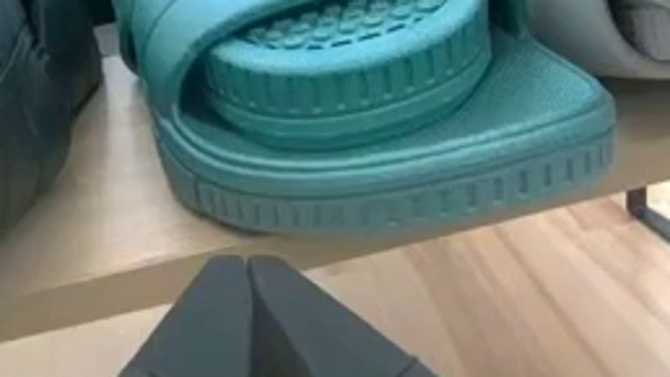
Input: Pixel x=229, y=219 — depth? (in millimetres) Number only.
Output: 202
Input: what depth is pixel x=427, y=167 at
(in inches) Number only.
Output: 7
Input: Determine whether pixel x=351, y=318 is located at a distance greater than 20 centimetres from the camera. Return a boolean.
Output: False
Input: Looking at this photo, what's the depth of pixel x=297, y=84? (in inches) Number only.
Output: 8
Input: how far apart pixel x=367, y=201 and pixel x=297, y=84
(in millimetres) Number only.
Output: 36
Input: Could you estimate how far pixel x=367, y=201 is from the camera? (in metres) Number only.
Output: 0.18
